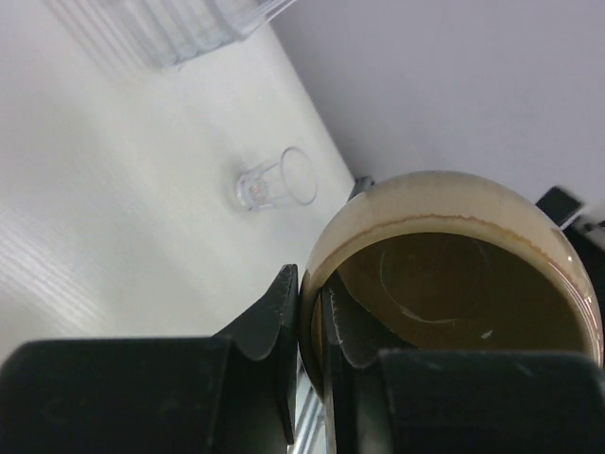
Which is the closer of the two, the spot at (95, 281) or the spot at (198, 309)? Answer in a sentence.
Answer: Depth-wise, of the spot at (95, 281) and the spot at (198, 309), the nearer is the spot at (95, 281).
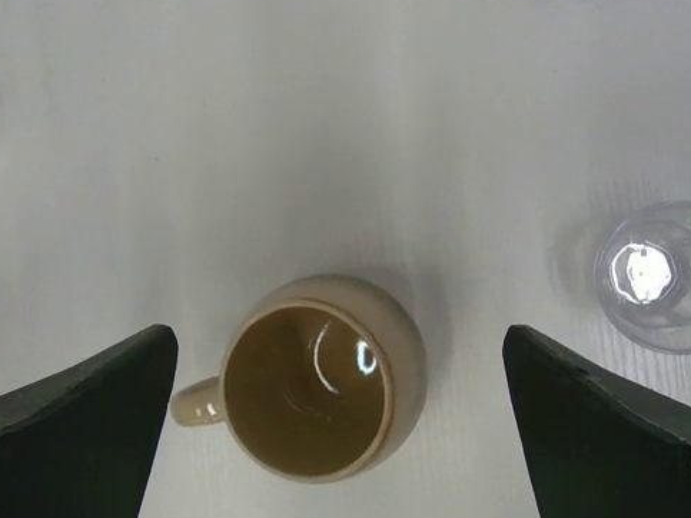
Which is the closer of the two, the spot at (648, 166) or the spot at (674, 272)? Answer in a sentence.
Answer: Depth-wise, of the spot at (648, 166) and the spot at (674, 272), the nearer is the spot at (674, 272).
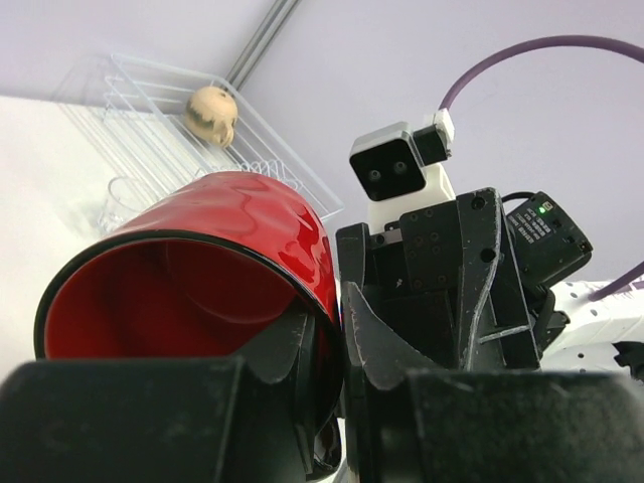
Which is the closer of the two, the spot at (13, 262) or the spot at (423, 144)? Answer in a sentence.
Answer: Depth-wise, of the spot at (13, 262) and the spot at (423, 144), the nearer is the spot at (423, 144).
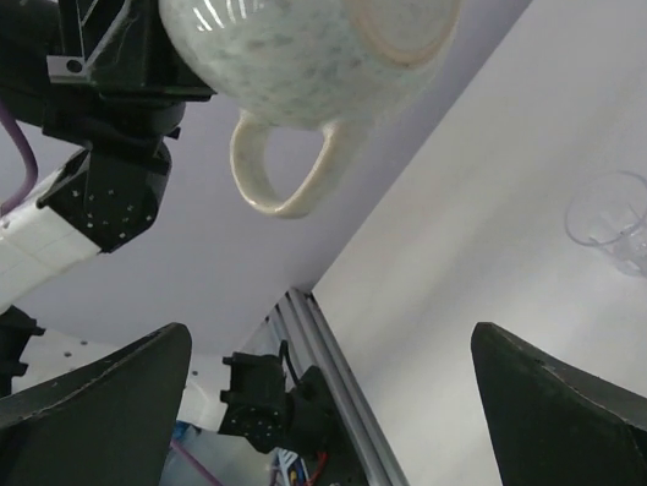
Which is the closer of the two, the spot at (464, 28) or the spot at (28, 339)? Answer in a sentence.
Answer: Depth-wise, of the spot at (464, 28) and the spot at (28, 339), the nearer is the spot at (28, 339).
